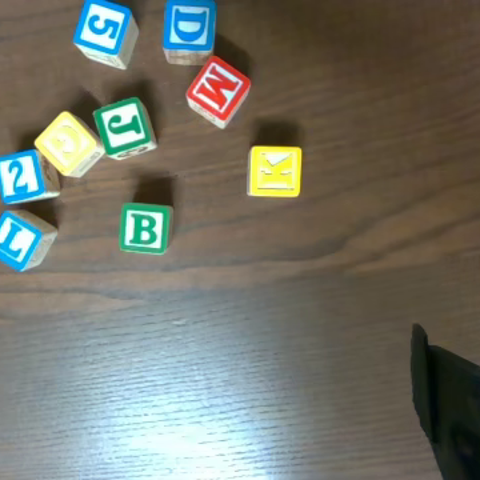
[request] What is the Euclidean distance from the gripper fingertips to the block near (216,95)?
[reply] Around 0.210 meters, I'd say.
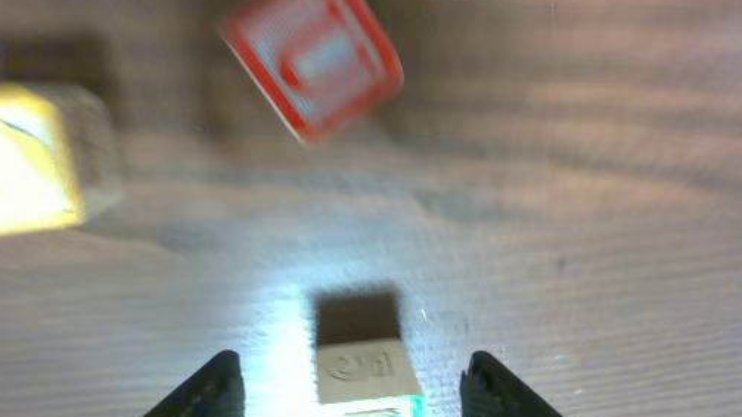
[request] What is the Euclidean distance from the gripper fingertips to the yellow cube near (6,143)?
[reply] Around 0.089 meters, I'd say.
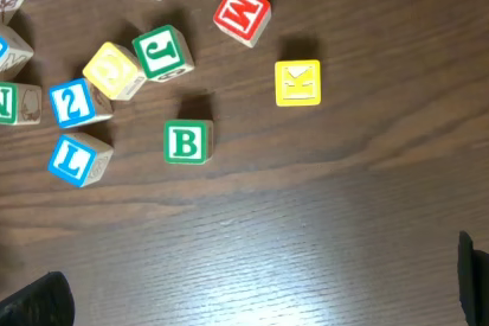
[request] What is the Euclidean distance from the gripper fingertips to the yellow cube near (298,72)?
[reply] Around 0.192 meters, I'd say.
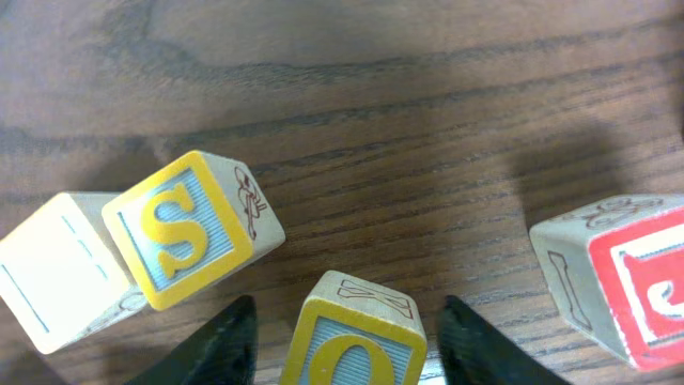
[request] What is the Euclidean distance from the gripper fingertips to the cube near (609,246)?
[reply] Around 0.066 meters, I'd say.
